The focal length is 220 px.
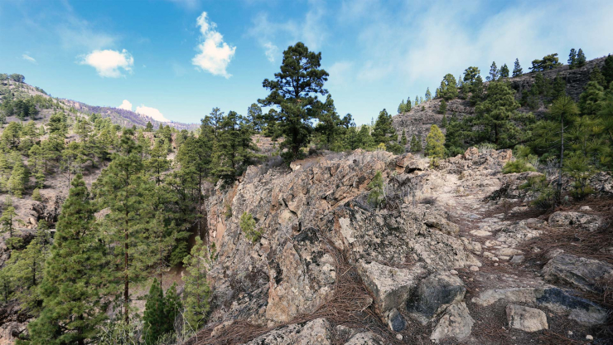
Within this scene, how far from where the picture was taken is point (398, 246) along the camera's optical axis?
4.04m

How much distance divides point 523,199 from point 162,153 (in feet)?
133

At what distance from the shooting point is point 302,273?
11.8ft

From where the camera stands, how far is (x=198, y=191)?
3403 centimetres

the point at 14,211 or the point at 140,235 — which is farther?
the point at 14,211

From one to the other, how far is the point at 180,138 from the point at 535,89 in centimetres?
8691

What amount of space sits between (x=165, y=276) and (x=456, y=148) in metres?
35.7

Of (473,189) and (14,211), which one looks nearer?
(473,189)

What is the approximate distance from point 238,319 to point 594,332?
14.8 ft

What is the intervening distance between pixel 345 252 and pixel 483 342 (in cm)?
199

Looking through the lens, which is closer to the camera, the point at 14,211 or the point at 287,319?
the point at 287,319

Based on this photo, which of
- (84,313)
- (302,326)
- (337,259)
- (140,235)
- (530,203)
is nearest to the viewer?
(302,326)

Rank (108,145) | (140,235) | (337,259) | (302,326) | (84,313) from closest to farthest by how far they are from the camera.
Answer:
1. (302,326)
2. (337,259)
3. (84,313)
4. (140,235)
5. (108,145)

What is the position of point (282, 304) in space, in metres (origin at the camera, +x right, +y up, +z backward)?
(-0.38, -2.07, -3.41)

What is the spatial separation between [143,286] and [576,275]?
18.7m

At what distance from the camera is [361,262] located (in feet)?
11.4

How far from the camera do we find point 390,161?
54.1 feet

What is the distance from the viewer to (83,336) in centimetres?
995

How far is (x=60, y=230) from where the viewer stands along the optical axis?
33.4ft

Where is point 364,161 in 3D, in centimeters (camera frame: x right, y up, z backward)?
(324, 63, -1223)

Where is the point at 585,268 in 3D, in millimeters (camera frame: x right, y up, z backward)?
(3792, -1302, -2957)

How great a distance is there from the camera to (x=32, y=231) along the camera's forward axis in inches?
1145

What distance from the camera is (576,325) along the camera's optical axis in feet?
7.59
